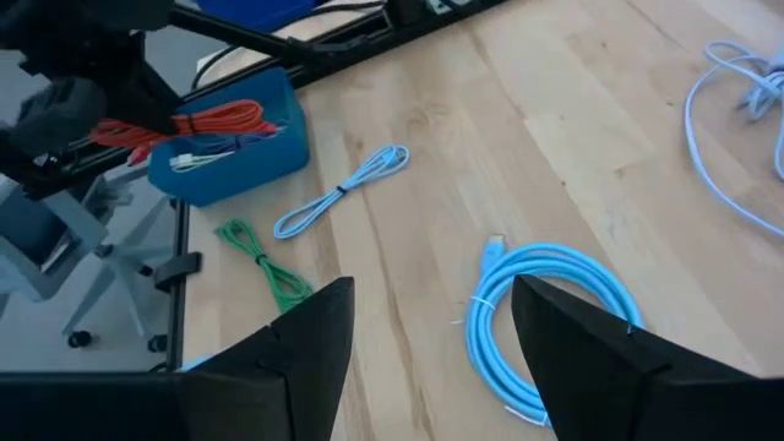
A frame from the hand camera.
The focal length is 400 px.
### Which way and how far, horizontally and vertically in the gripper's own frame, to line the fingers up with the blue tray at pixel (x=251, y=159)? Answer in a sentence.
The sideways and vertical offset from the gripper's axis to the blue tray at pixel (x=251, y=159) is 17.6 centimetres left and 3.6 centimetres down.

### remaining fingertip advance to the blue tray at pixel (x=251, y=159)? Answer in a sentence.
In the gripper's forward direction, the gap from the tips to the blue tray at pixel (x=251, y=159) measures 35.7 centimetres.

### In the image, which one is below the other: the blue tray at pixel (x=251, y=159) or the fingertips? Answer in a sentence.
The fingertips appear below the blue tray at pixel (x=251, y=159) in the image.

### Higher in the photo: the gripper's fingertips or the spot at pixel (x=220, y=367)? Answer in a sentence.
The gripper's fingertips are higher in the photo.

